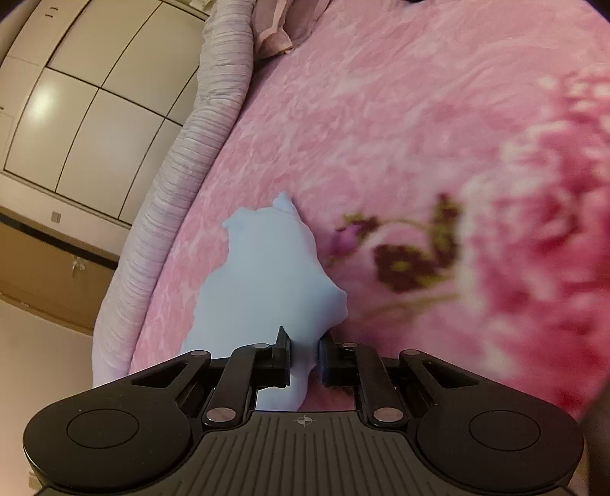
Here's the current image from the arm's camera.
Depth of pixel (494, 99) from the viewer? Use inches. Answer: 5.3 inches
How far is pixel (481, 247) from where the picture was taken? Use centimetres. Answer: 12.6 centimetres
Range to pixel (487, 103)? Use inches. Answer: 5.5 inches
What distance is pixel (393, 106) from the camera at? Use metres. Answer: 0.222 metres
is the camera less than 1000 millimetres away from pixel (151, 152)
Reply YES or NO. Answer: NO
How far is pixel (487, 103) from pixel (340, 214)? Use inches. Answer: 5.8 inches
